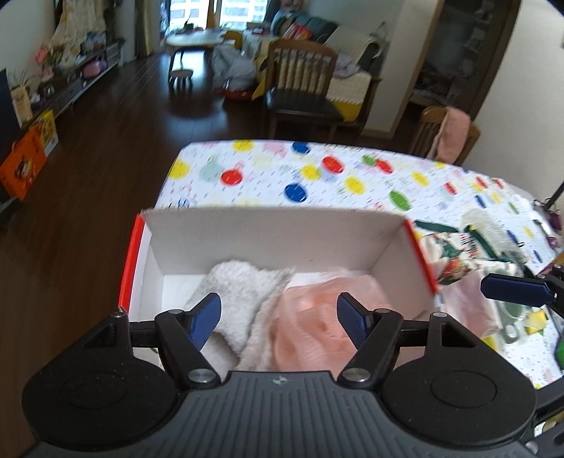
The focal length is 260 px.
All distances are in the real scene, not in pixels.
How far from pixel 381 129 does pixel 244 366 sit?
2350mm

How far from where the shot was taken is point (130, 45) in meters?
2.810

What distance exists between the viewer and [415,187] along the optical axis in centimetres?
49.1

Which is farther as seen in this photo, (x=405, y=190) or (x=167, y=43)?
(x=167, y=43)

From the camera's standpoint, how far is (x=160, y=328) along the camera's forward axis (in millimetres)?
82

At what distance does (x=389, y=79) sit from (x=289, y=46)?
2.963ft

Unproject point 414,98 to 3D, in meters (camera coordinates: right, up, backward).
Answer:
(1.657, 1.670, -2.619)

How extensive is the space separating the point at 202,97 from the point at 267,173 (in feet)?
7.361

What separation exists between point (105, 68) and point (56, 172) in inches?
80.94

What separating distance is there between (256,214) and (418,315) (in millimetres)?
190

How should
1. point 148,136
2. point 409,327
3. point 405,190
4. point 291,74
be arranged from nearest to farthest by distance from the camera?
1. point 409,327
2. point 405,190
3. point 291,74
4. point 148,136

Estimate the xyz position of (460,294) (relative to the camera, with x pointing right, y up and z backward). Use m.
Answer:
(0.256, -0.084, -0.303)

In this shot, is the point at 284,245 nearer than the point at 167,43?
Yes

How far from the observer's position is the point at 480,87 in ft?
5.654

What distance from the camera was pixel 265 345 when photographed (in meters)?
0.219

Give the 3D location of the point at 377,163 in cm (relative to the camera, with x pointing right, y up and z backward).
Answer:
(20.8, 15.1, -51.8)

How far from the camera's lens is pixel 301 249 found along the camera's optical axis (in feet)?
0.947

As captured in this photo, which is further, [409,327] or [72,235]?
[72,235]

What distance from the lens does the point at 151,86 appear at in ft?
7.592

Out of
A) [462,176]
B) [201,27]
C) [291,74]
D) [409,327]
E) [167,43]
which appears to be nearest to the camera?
[409,327]

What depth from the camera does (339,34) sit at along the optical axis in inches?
70.57

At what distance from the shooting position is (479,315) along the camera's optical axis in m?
0.262

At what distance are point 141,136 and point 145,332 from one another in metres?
2.043
